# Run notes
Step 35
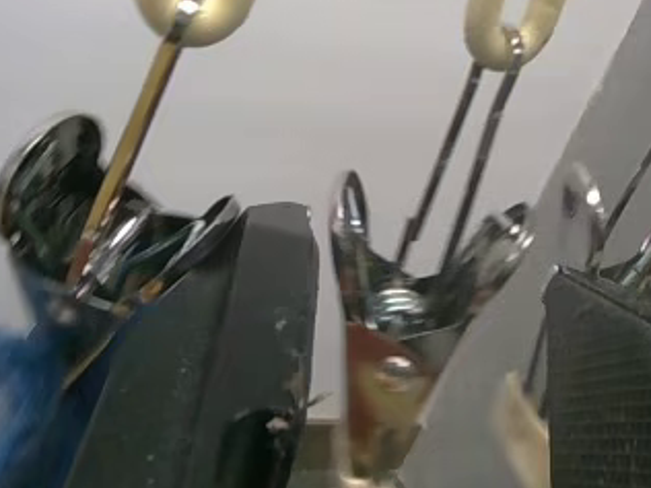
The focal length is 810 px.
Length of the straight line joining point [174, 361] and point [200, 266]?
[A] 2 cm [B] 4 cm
[A]
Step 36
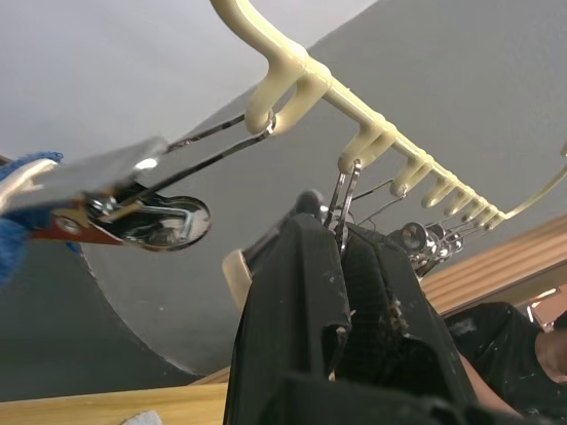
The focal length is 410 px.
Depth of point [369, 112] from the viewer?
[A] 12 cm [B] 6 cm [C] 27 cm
[A]
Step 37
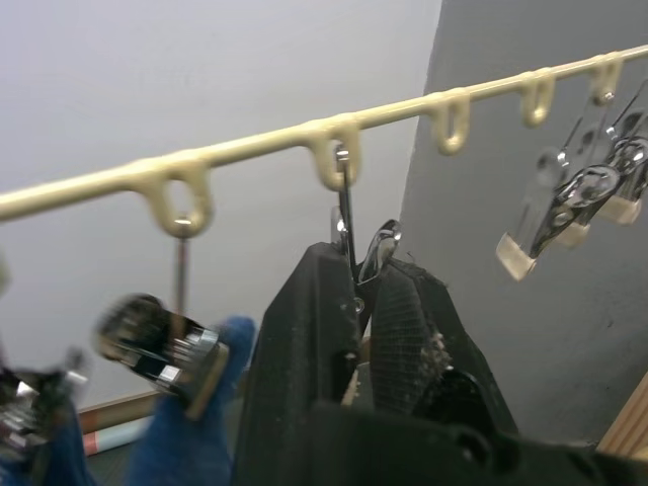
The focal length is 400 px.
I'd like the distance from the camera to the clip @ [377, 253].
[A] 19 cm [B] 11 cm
[B]
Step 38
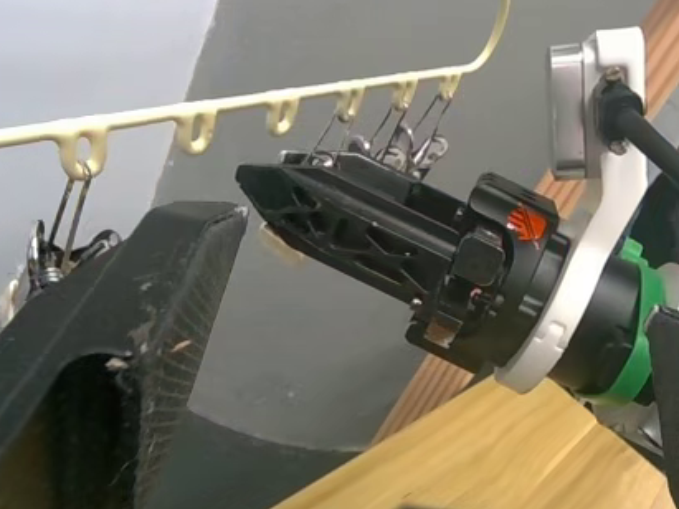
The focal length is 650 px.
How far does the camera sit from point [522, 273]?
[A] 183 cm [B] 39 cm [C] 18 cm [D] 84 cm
[C]
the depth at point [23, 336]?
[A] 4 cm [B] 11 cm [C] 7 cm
[C]
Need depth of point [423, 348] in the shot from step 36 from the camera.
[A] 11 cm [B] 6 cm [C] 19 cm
[B]
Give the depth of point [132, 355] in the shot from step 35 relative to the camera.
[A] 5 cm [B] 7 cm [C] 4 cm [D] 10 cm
[B]
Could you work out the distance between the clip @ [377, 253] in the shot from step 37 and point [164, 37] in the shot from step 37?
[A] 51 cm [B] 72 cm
[B]
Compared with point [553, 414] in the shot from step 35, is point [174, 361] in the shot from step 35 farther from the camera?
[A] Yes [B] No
[B]
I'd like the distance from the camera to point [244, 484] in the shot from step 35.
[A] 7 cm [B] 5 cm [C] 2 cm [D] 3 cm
[A]
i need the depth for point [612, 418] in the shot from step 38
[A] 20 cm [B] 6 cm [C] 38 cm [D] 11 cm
[A]
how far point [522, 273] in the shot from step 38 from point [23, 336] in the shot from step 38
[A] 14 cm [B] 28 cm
[A]
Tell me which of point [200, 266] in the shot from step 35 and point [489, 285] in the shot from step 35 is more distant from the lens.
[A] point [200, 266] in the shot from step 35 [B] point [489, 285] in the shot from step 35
[B]
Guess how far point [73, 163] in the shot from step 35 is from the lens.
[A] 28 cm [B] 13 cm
[B]
